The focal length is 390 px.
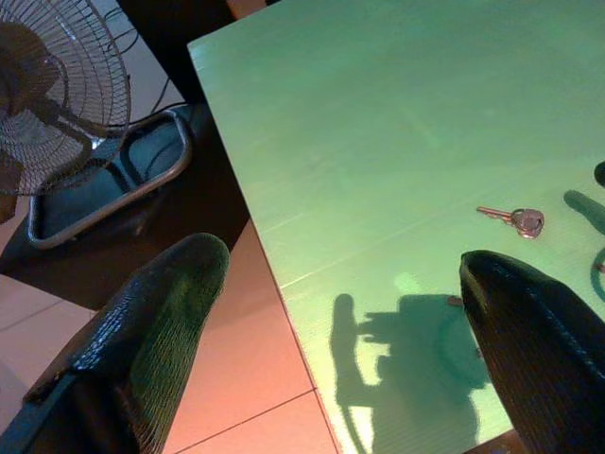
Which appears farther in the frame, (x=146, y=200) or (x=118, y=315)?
(x=146, y=200)

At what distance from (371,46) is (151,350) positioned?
1.639ft

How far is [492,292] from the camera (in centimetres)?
8.4

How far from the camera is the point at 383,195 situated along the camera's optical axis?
14.56 inches

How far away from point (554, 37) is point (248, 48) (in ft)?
1.236

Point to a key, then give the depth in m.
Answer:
(514, 218), 0.324 m

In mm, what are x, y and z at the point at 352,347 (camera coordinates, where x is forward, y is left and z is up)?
(307, -35, -93)

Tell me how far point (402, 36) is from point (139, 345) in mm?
514

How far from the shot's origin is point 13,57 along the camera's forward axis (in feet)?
1.985

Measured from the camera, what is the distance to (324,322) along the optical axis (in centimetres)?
32.3

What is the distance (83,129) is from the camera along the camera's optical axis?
77.8 cm

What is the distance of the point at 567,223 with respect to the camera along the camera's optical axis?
0.311m

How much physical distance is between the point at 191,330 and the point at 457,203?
311 millimetres

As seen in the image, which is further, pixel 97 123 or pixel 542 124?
pixel 97 123

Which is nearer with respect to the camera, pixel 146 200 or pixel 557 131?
pixel 557 131

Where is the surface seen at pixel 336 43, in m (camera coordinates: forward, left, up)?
(0.504, -0.037, 0.243)

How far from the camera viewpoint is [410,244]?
0.337 metres

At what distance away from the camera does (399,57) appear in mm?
463
